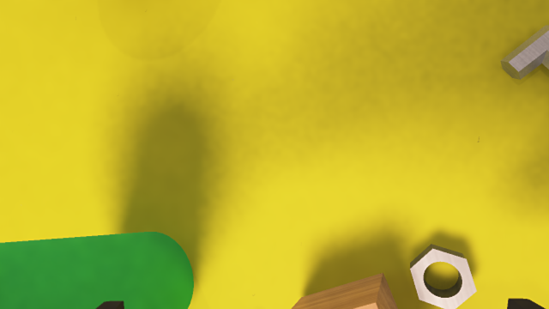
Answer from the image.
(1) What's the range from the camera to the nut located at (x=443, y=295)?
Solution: Approx. 0.131 meters
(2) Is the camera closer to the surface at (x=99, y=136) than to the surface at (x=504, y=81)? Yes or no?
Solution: No
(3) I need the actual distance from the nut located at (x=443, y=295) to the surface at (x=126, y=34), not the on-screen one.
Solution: Approx. 0.197 meters
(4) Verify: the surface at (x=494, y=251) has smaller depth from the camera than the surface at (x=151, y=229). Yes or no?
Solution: Yes
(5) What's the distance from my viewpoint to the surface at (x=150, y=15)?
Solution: Approx. 0.194 meters
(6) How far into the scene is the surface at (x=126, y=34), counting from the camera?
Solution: Approx. 0.199 meters
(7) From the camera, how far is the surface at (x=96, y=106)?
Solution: Approx. 0.203 meters
